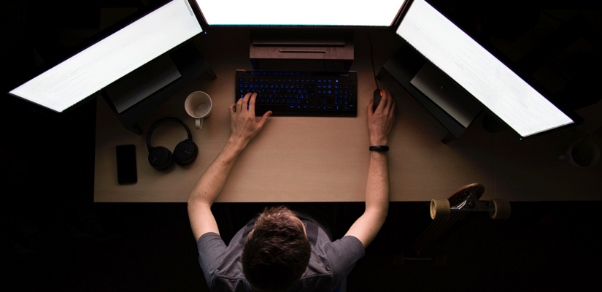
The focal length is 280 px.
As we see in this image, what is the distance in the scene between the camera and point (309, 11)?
0.88 meters

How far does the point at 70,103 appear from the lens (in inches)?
33.9

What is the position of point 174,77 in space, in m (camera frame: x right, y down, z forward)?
(-0.45, -0.24, 1.00)

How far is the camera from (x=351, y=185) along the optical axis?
1.03m

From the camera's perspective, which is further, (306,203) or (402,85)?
(306,203)

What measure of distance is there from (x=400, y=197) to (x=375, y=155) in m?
0.18

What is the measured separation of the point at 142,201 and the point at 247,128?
460 millimetres

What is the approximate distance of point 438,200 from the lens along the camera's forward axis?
777 mm

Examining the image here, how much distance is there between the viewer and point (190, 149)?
1.00 m

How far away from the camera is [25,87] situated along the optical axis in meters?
0.76

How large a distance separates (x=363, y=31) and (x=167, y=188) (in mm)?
920

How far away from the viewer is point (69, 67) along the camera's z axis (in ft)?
2.55

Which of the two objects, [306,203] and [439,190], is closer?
[439,190]

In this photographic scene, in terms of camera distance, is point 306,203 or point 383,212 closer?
point 383,212

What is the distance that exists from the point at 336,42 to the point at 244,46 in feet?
1.19

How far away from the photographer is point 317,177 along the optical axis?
1.03m

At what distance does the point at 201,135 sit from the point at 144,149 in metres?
0.21

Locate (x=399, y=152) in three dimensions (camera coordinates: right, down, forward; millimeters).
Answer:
(367, 26, 1049)

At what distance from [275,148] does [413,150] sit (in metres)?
0.51

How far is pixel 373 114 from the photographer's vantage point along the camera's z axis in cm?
102

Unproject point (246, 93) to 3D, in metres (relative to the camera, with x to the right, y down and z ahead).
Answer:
(-0.21, -0.20, 1.06)
